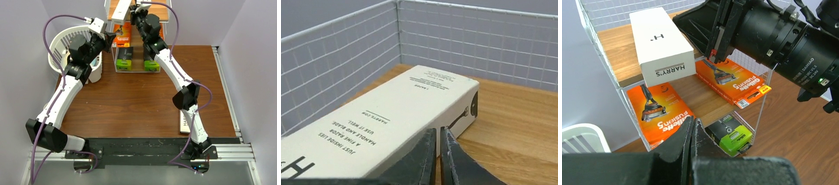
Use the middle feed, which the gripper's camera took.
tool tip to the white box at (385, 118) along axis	0.5 centimetres.
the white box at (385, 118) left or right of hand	Left.
